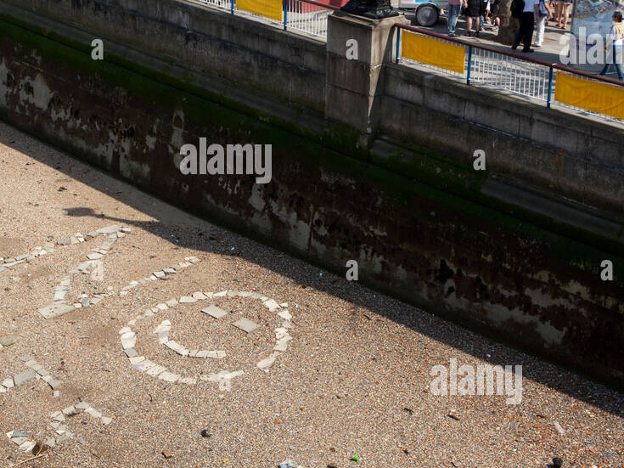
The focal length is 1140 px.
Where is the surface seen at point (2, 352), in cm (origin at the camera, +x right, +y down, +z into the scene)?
(-459, 177, 1671)

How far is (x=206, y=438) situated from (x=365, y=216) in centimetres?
512

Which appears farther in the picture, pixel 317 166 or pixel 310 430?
pixel 317 166

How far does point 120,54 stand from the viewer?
22.3 m

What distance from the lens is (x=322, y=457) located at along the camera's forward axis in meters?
14.6

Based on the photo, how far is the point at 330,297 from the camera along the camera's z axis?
714 inches

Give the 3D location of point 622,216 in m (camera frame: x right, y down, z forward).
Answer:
(4.15, -0.24, 15.67)

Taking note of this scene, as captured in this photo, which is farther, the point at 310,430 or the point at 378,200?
the point at 378,200

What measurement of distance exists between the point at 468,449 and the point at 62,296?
7.09m

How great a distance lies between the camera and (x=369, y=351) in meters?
16.7

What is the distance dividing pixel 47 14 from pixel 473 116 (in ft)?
36.2

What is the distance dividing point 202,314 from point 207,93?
4944mm

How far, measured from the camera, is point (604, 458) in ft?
47.6

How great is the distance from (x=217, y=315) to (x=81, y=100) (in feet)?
24.7

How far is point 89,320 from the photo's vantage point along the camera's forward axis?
57.4 feet

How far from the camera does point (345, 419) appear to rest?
15.3 metres

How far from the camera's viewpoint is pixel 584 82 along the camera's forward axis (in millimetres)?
15705

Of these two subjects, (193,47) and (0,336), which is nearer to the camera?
(0,336)

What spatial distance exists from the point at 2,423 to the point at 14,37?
38.5 ft

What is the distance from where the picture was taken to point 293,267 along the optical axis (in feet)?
62.9

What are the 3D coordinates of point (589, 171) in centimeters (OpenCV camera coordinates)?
(376, -86, 1583)
